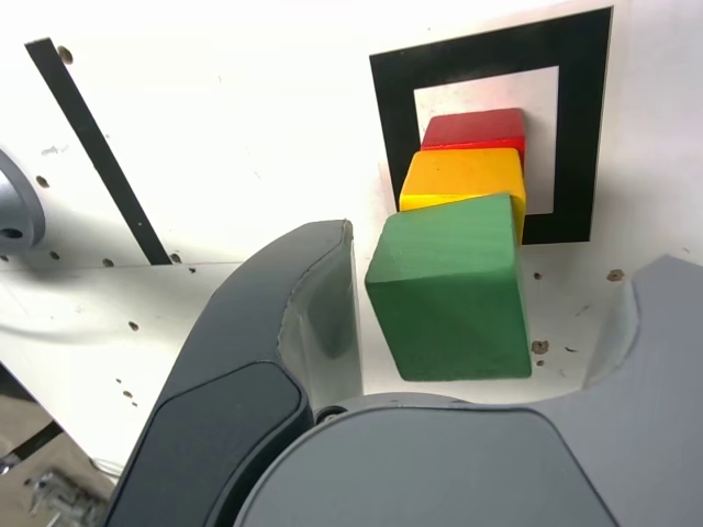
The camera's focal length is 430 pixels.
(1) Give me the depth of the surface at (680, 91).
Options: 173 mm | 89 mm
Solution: 173 mm
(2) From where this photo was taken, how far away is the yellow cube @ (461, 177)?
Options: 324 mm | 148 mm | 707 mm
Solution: 148 mm
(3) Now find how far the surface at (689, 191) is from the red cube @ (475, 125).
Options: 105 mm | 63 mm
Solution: 105 mm
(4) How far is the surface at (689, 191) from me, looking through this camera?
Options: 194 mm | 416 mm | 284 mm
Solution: 194 mm
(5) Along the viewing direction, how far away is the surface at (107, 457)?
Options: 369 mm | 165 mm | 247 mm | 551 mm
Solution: 551 mm
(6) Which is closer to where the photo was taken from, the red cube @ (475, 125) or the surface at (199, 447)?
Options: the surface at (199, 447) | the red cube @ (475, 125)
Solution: the surface at (199, 447)
